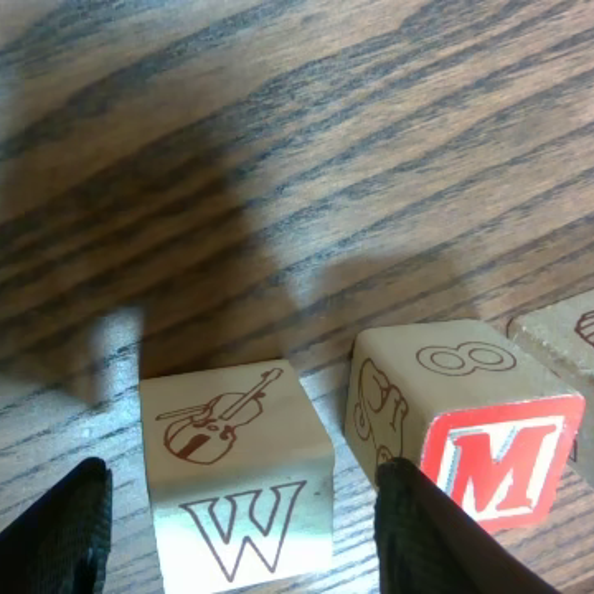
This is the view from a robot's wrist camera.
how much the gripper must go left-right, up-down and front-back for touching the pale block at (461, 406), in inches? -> right by 1.5 / up by 0.7 / forward by 0.0
